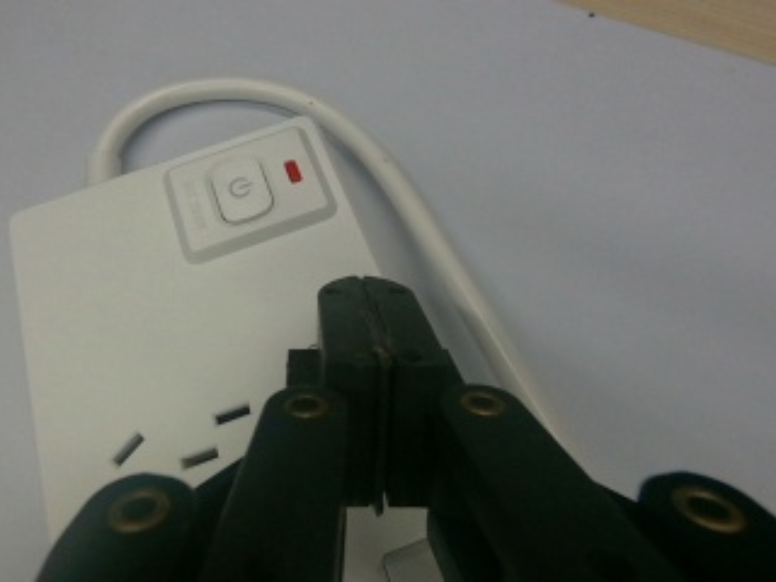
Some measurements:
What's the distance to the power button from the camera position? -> 13.1 cm from the camera.
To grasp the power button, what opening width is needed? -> The power button: about 1.3 cm.
